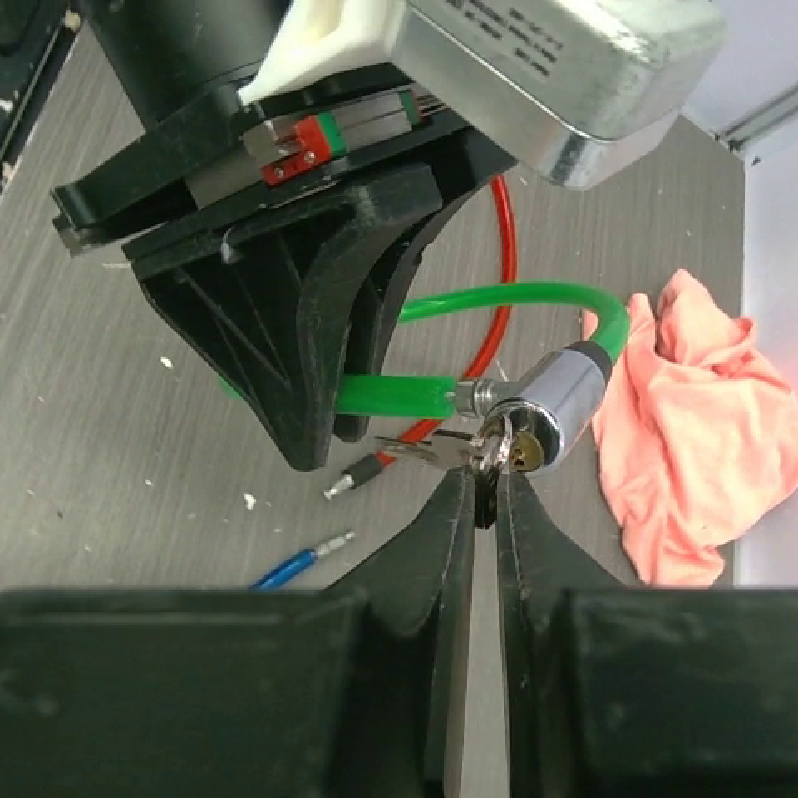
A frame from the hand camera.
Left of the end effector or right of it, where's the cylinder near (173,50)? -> Easy: left.
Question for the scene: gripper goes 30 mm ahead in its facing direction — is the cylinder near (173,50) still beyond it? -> Yes.
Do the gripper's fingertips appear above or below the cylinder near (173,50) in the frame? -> The gripper's fingertips appear below the cylinder near (173,50) in the frame.
